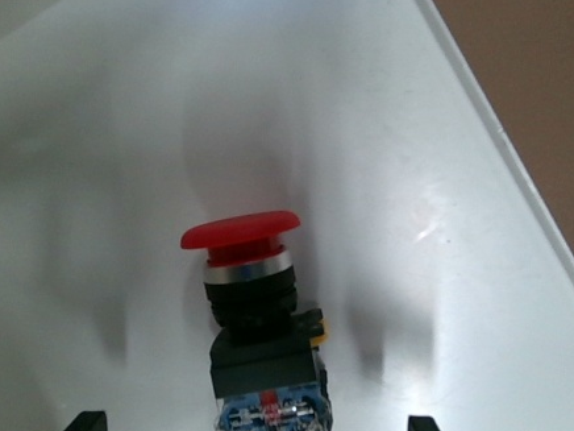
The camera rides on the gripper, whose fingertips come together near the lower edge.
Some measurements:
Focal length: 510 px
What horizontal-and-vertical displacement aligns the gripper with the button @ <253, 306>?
0.2 centimeters to the left and 4.1 centimeters up, roughly.
